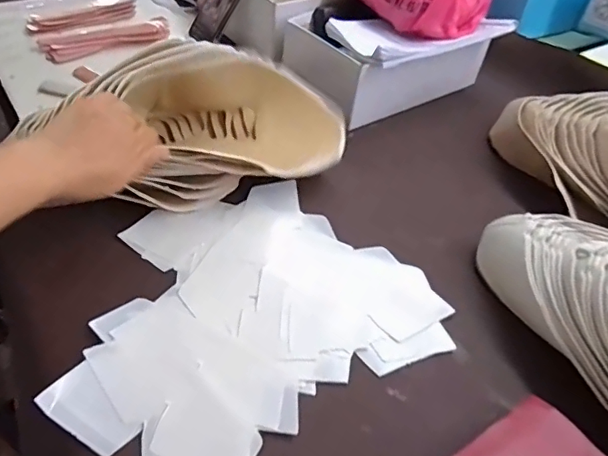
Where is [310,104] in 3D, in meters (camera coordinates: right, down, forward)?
(0.006, -0.137, 0.550)

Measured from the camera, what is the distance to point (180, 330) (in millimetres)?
409

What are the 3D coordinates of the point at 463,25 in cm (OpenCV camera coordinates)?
(20.3, -26.1, 65.3)

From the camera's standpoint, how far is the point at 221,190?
533 millimetres

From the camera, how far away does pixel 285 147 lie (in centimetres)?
55.2

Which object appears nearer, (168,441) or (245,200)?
(168,441)

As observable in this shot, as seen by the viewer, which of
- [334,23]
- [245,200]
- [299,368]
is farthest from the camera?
[334,23]

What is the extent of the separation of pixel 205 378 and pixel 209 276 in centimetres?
10.0

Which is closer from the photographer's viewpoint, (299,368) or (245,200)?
(299,368)

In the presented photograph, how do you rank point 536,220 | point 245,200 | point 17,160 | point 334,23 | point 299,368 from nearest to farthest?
point 17,160 < point 299,368 < point 536,220 < point 245,200 < point 334,23

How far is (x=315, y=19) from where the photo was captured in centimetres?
69.2

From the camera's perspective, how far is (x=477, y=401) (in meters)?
0.405

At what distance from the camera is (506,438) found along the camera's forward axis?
1.193 ft

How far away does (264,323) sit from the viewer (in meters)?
0.423

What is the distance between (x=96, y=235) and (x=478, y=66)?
571mm

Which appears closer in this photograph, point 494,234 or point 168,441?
point 168,441

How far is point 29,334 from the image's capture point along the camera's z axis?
42.2 cm

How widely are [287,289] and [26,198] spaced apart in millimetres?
226

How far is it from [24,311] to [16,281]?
1.40 inches

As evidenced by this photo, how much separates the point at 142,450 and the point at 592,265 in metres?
0.360

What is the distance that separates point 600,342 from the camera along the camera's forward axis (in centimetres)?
38.5

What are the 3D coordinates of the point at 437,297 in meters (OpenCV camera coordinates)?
(0.116, 0.061, 0.467)

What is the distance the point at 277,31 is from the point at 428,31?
0.645 ft
